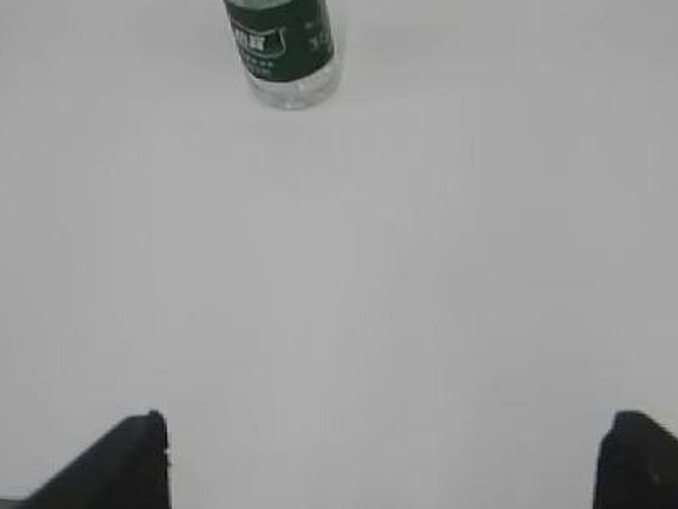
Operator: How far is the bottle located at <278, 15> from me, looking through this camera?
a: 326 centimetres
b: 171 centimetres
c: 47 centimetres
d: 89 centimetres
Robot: c
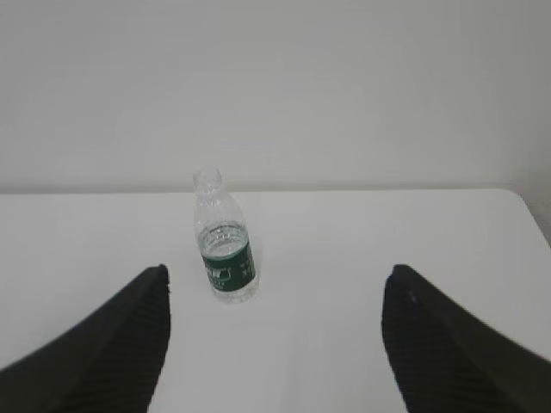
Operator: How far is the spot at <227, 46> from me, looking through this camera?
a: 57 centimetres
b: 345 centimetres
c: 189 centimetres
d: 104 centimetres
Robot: a
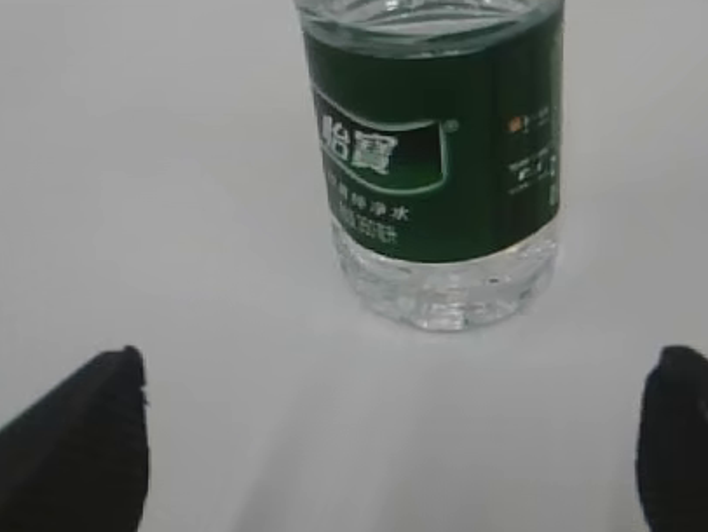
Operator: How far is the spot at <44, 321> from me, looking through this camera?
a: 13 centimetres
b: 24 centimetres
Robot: b
